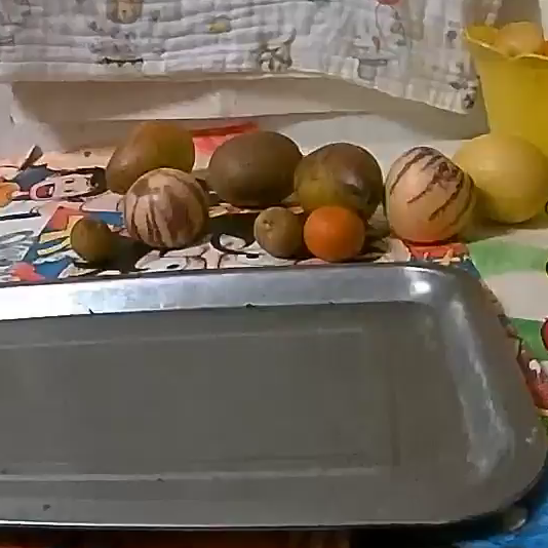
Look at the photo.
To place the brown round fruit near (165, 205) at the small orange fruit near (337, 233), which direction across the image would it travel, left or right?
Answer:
Right
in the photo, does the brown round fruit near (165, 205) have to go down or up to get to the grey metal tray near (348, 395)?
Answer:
Down
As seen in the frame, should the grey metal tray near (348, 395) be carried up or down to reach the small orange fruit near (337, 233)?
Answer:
Up
